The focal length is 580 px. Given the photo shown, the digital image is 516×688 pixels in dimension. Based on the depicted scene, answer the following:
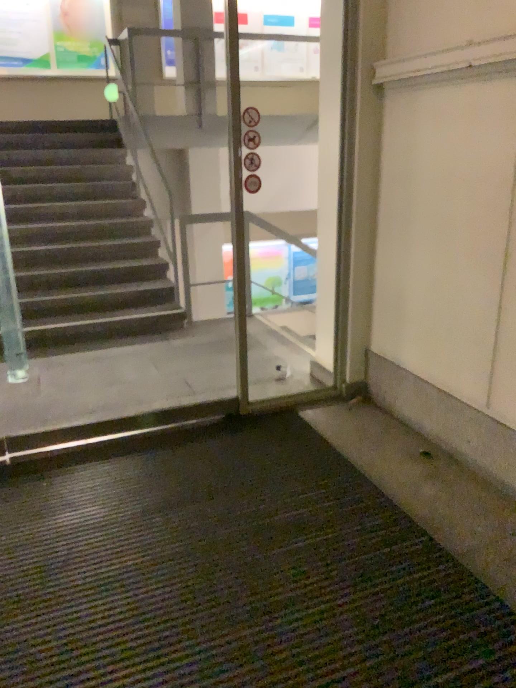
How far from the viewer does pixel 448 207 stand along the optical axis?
103 inches

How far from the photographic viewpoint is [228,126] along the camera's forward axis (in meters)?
2.85

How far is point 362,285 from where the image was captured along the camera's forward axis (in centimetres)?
332

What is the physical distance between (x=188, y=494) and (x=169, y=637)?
79cm

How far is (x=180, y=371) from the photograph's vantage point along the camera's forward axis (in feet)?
13.3

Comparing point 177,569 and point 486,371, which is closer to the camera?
point 177,569

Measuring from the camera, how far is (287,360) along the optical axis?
417 cm

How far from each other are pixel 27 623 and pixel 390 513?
1.41m

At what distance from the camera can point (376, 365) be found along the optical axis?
3.41m

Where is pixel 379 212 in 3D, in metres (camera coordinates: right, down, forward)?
(0.67, -0.68, 3.16)

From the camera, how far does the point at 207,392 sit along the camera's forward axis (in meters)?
3.72

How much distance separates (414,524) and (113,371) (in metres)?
2.46

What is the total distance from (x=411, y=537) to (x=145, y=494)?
1147 millimetres

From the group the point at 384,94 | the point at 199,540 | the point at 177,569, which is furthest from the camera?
the point at 384,94

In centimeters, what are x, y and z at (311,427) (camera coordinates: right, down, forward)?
(30, 50, 316)

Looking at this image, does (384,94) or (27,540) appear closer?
(27,540)

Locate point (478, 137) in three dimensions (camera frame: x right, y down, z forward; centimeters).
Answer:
(92, -82, 238)

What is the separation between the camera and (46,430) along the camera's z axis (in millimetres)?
3082

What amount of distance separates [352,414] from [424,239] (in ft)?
3.57

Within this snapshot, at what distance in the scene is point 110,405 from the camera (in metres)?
3.46

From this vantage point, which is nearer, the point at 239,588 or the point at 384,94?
the point at 239,588

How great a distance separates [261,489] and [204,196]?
3.07 meters

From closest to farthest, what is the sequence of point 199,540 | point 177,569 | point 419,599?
1. point 419,599
2. point 177,569
3. point 199,540
